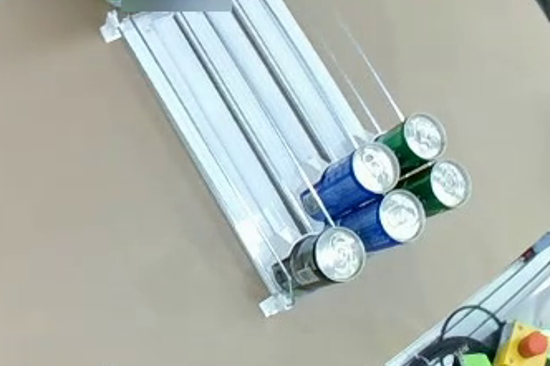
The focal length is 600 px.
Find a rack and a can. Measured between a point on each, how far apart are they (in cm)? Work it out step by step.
Rack: pixel (262, 116), depth ≈ 70.0 cm
Can: pixel (361, 178), depth ≈ 56.4 cm
Difference in the image plane ≈ 12.0 cm
Depth difference = 70.0 - 56.4 = 13.6 cm
Straight-line distance = √(difference in the image plane² + depth difference²) = √(12.0² + 13.6²) = 18.1 cm
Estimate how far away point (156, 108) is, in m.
0.67
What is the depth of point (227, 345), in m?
0.63
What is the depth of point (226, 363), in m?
0.63
